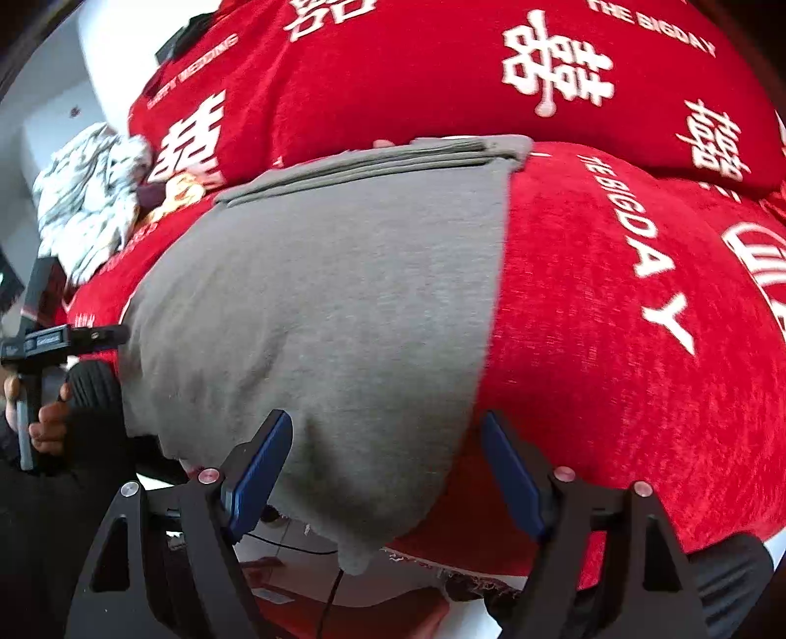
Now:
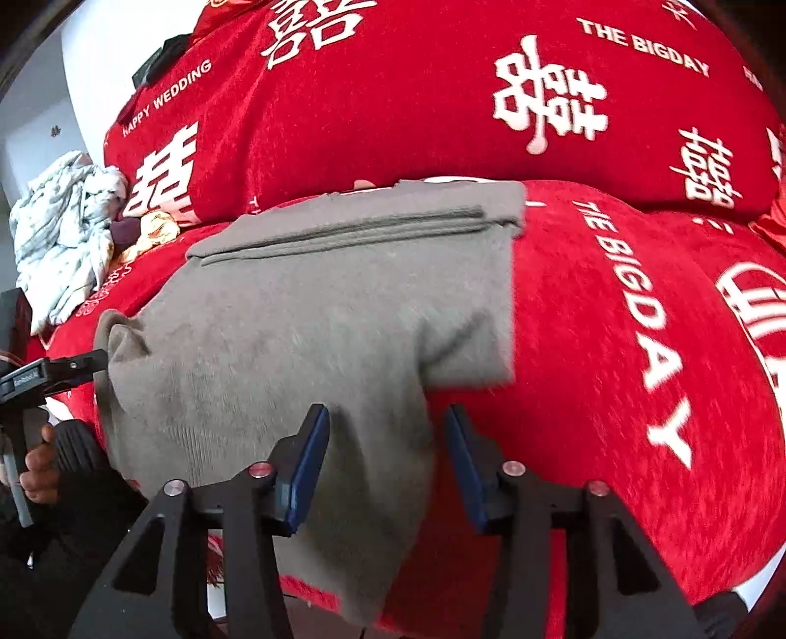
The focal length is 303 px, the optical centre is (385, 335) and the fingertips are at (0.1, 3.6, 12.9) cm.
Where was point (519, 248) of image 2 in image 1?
[518, 179]
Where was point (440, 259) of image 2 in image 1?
[443, 187]
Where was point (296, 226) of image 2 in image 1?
[317, 165]
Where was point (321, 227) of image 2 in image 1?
[339, 163]
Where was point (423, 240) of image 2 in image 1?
[430, 172]
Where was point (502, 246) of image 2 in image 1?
[500, 172]
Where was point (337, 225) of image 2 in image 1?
[354, 161]
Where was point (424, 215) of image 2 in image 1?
[432, 149]
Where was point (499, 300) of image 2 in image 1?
[493, 220]
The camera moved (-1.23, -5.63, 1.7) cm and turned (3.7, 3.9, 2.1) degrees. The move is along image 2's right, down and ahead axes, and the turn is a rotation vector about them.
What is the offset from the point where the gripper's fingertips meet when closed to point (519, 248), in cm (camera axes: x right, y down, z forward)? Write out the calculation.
Same point in image 1: (518, 179)
Lens distortion: too large to triangulate
Estimated depth: about 21.6 cm
Right of the camera: about 10.6 cm
Down from the camera: about -6.8 cm
Offset = (right, down, depth) - fingertips = (10.6, -6.8, 21.6) - (0.1, 3.6, 12.9) = (10.5, -10.4, 8.7) cm
Between the fingers? no
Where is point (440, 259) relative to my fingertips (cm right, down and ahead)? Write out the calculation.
Same point in image 1: (443, 187)
Lens distortion: too large to triangulate
Estimated depth: about 21.2 cm
Right of the camera: about 4.0 cm
Down from the camera: about -5.5 cm
Offset = (right, down, depth) - fingertips = (4.0, -5.5, 21.2) - (0.1, 3.6, 12.9) = (3.9, -9.1, 8.3) cm
Between the fingers? no
